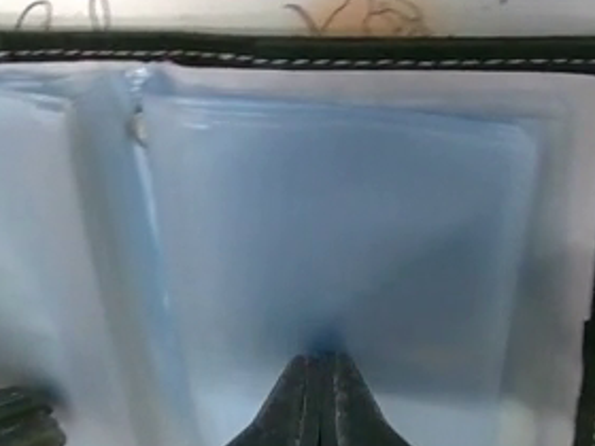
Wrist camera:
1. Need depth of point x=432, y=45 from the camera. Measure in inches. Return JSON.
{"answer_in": 4.7}
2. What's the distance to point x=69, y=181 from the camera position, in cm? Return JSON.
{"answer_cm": 14.2}
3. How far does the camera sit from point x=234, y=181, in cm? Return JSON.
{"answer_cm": 13.4}
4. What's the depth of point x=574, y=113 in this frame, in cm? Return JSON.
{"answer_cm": 11.6}
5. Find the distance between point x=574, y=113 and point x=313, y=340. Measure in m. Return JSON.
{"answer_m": 0.060}
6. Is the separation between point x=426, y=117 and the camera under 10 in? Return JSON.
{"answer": true}
